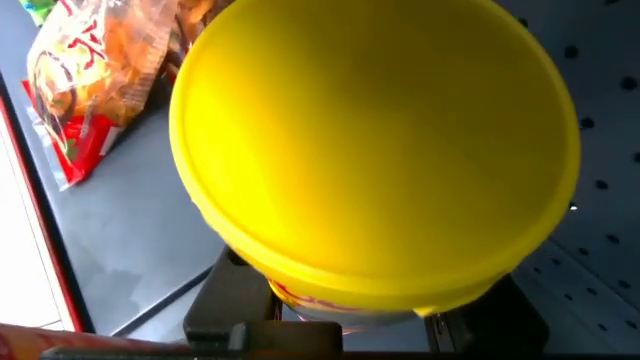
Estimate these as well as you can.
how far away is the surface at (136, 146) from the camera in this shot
335 millimeters

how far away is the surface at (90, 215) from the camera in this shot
296 millimeters

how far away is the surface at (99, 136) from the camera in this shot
317 millimeters

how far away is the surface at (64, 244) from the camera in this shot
284 millimeters

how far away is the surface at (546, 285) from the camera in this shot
244 millimeters

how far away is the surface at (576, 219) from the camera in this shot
196 millimeters

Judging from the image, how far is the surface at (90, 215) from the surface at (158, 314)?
118 millimeters

